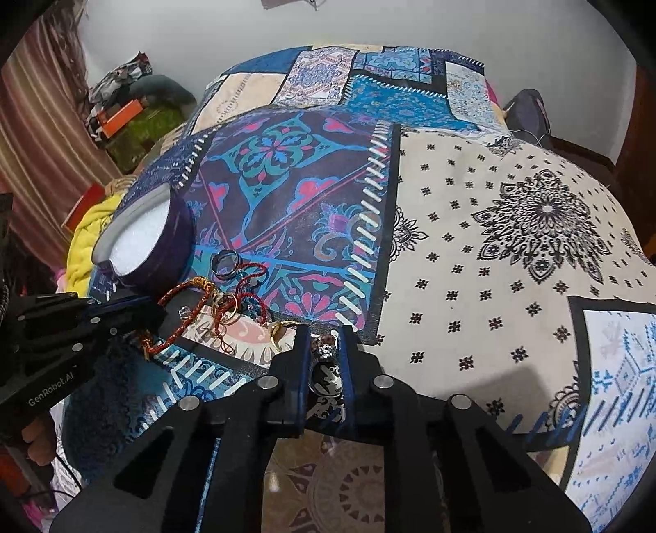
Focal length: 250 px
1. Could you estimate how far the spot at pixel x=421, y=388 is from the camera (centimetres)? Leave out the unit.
9.1
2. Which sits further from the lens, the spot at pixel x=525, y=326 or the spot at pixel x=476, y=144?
spot at pixel x=476, y=144
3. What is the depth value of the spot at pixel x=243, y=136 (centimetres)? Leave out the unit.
22.9
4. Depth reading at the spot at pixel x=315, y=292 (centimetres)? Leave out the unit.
14.8
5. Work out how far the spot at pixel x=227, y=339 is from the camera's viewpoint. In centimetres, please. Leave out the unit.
13.7
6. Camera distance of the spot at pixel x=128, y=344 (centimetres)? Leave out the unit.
13.9
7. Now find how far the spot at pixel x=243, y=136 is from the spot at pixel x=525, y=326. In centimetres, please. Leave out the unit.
27.7
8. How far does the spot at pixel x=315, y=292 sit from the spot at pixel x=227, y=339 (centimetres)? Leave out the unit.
5.9
